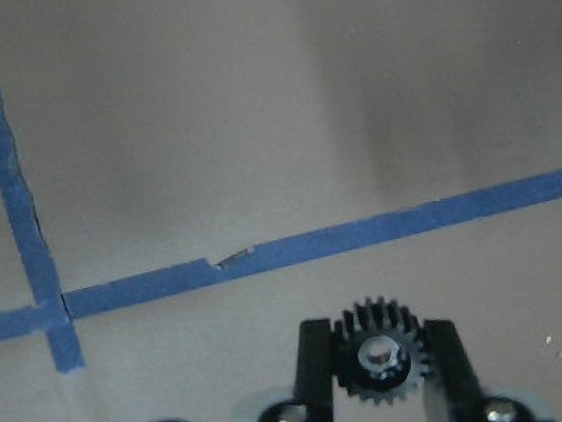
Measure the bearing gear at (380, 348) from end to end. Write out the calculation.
Real size ≈ 2.1 cm
Opposite edges: (377, 301), (384, 400)
Size in the image = √((384 - 377)² + (400 - 301)²) = 99 px
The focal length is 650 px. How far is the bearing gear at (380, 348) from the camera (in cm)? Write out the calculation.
Distance from the camera = focal length × real size / size in the image = 650 × 2.1 / 99 = 13.8 cm
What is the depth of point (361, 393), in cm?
13.7
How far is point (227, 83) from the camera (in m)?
0.214
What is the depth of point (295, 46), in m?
0.213
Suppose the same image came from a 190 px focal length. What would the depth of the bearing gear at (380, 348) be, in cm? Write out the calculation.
Distance from the camera = focal length × real size / size in the image = 190 × 2.1 / 99 = 4.0 cm
